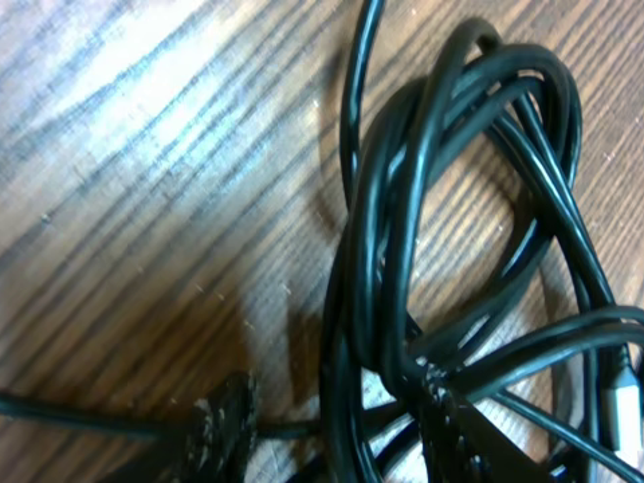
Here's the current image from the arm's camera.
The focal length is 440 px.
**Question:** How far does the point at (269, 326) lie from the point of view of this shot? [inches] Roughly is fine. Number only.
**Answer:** 4

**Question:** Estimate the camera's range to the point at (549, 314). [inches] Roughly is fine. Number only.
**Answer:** 5

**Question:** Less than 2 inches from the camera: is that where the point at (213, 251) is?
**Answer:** no

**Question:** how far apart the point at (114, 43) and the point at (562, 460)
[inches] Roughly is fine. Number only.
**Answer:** 7

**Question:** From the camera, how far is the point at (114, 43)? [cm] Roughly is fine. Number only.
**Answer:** 10

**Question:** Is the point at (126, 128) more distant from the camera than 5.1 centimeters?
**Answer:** yes

